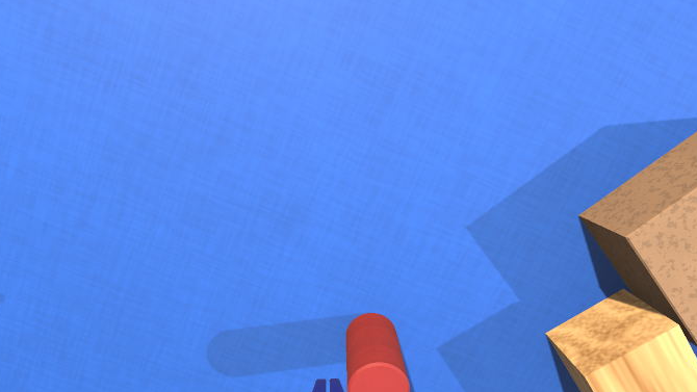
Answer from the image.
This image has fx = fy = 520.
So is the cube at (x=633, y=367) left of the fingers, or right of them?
right
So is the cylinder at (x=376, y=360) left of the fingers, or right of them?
right
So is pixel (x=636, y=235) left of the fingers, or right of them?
right
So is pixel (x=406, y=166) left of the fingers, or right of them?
right
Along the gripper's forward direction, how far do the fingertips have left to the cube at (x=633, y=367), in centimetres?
approximately 7.8 centimetres
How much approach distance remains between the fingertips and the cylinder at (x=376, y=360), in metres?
approximately 0.074 metres
